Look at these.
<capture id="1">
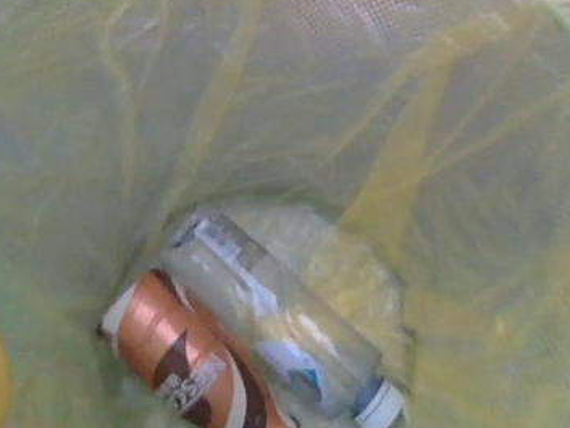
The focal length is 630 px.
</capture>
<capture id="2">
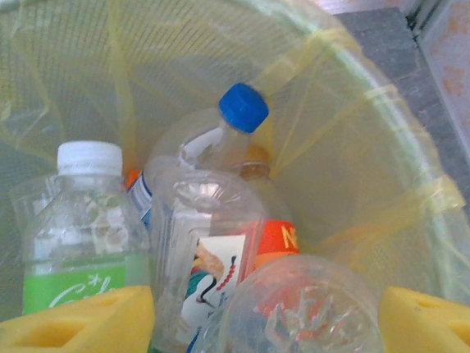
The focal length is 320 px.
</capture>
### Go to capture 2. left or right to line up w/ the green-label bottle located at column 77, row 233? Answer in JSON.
{"value": "left"}

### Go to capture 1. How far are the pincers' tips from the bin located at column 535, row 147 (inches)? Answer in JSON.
{"value_in": 8}

